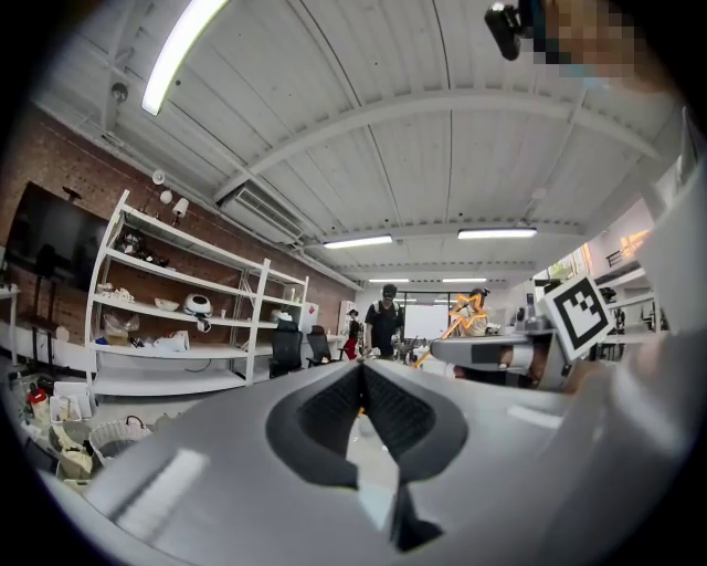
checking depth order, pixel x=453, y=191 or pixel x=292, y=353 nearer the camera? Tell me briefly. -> Pixel x=453, y=191, I think.
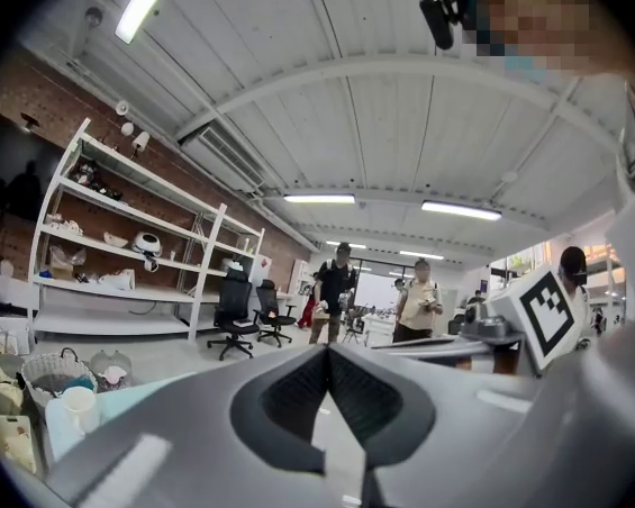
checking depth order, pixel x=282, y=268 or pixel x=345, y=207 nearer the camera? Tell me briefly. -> Pixel x=345, y=207, I think.
